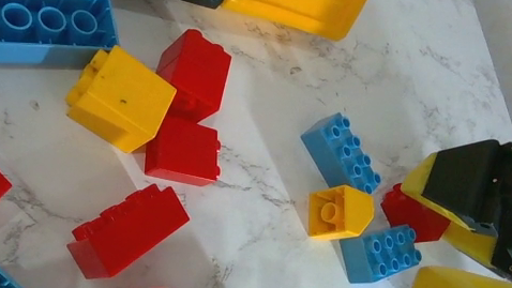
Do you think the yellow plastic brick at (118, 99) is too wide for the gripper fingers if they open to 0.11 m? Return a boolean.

false

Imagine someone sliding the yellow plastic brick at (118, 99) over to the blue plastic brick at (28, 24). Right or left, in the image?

left

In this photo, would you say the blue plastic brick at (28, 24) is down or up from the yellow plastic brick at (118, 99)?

up

